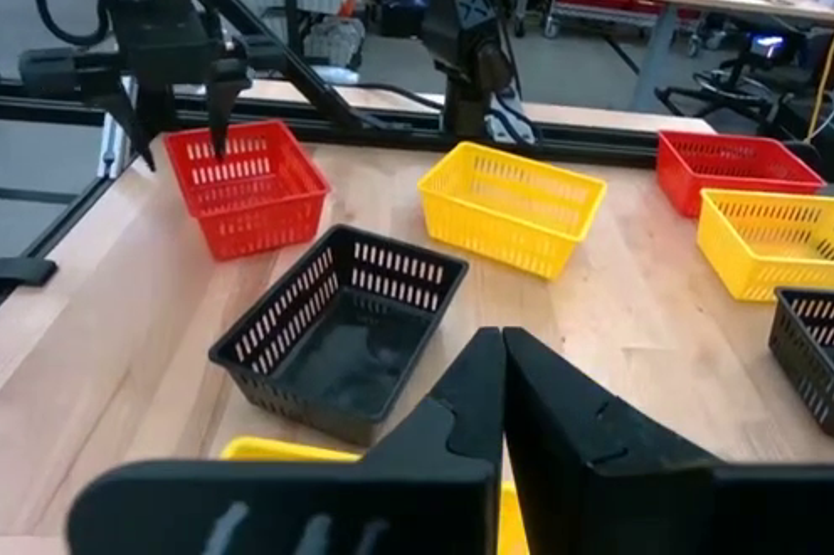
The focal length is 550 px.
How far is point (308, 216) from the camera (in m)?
0.458
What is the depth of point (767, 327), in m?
0.453
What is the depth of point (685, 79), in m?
3.521
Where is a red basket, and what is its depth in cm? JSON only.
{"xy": [691, 174], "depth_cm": 55.0}
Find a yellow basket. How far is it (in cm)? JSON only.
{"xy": [495, 184], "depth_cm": 55.8}
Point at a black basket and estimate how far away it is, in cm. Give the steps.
Position in the image: (318, 352)
Endpoints: (272, 284), (415, 364)
Size in the image = √((415 − 272)² + (364 − 284)²) = 164 px
Actual size ≈ 11.1 cm
Distance = focal length × actual size / size in the image = 550 × 11.1 / 164 = 37.2 cm
